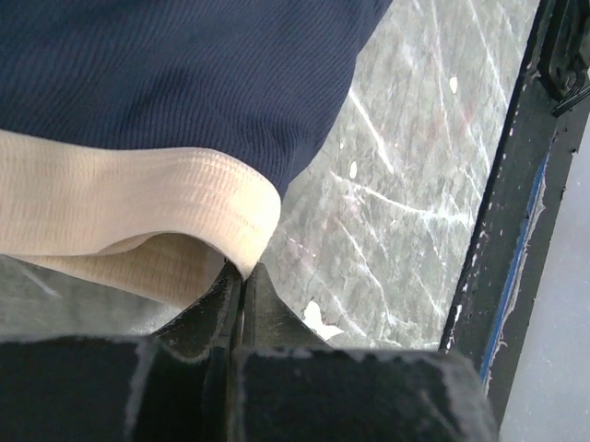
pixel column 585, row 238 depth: 17.3 in.
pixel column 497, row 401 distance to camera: 13.6 in.
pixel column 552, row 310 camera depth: 15.8 in.
